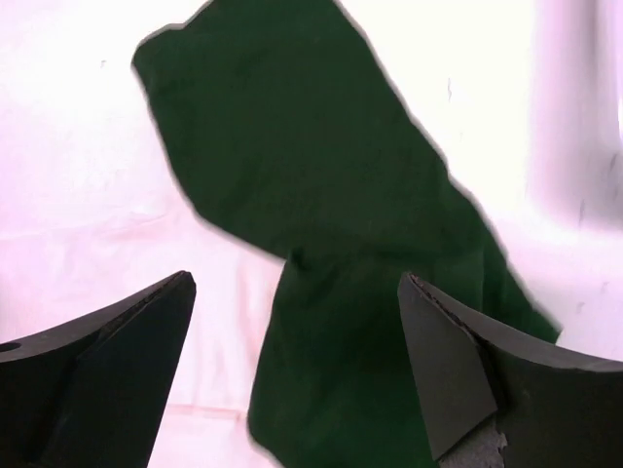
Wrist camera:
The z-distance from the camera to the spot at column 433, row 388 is 11 centimetres.
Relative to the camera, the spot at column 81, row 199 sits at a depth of 37 centimetres.
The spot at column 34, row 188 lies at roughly 38 centimetres from the camera.
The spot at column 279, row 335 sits 32 centimetres from the camera.
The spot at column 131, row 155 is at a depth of 36 centimetres.
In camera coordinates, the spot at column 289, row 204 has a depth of 32 centimetres.
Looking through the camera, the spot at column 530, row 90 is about 28 centimetres away.
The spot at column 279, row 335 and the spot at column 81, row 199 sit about 24 centimetres from each other.
